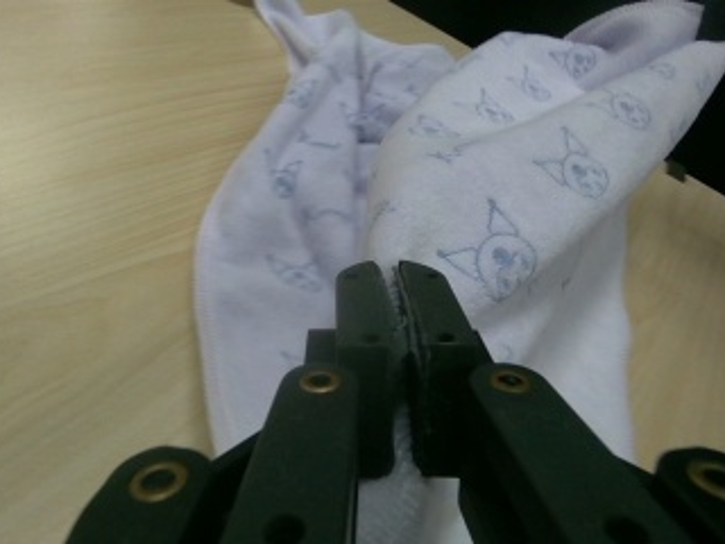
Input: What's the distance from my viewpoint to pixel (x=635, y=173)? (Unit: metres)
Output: Depth: 0.211 m.
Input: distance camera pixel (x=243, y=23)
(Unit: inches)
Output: I'd estimate 17.1 in.
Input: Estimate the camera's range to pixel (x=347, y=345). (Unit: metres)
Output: 0.080 m.
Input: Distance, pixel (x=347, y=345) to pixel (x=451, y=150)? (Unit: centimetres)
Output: Roughly 13.5 cm in a straight line.
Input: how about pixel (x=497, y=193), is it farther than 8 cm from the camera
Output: yes
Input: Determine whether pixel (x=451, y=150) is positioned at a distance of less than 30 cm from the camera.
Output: yes
